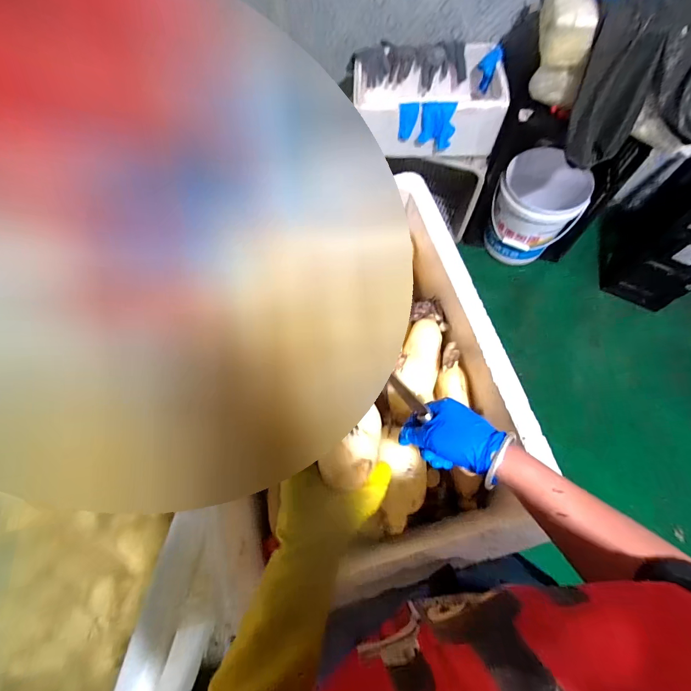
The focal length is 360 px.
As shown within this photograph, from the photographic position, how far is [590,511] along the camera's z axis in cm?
32.7

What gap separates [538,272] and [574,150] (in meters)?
0.576

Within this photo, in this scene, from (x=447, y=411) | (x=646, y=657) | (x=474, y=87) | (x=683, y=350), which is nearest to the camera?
(x=646, y=657)

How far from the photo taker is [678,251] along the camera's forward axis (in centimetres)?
113.6

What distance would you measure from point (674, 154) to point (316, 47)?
114.5 cm

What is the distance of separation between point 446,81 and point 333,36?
427 millimetres

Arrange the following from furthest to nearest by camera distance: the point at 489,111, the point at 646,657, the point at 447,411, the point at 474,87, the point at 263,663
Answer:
the point at 474,87, the point at 489,111, the point at 447,411, the point at 263,663, the point at 646,657

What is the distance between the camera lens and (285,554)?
0.306m

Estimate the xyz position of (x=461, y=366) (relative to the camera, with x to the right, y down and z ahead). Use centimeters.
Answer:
(19.1, 3.4, 60.0)

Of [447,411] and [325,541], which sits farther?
[447,411]

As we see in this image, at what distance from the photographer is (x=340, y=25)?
1.215 meters

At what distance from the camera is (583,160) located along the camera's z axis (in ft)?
3.230

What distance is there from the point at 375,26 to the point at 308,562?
1509 mm

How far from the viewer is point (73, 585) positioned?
91.8 cm

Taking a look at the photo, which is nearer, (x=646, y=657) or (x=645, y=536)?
(x=646, y=657)

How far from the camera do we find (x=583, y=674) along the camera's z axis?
181 mm

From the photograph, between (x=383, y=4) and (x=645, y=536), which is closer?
(x=645, y=536)

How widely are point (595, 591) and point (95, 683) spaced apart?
1.079 metres

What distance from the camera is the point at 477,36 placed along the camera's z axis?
1101 mm

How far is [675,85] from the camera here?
816 millimetres

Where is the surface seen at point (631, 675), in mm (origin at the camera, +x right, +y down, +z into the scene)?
(137, 159, 175)

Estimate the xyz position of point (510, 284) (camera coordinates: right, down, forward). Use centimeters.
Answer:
(70.0, -26.1, 154.9)

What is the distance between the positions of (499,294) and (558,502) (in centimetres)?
138.3
